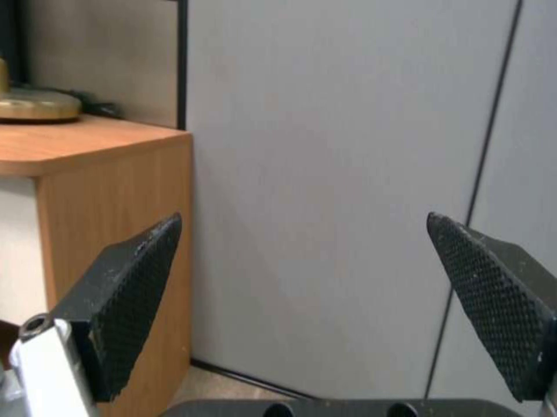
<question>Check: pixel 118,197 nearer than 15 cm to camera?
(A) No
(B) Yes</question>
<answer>A</answer>
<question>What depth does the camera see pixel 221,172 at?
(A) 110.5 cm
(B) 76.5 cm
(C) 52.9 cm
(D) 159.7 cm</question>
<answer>C</answer>
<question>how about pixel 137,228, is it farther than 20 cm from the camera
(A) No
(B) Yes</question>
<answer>B</answer>
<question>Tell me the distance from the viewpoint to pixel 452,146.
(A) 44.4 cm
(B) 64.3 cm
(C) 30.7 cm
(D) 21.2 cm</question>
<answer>A</answer>
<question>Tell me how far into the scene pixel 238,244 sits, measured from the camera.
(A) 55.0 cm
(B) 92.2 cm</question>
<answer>A</answer>
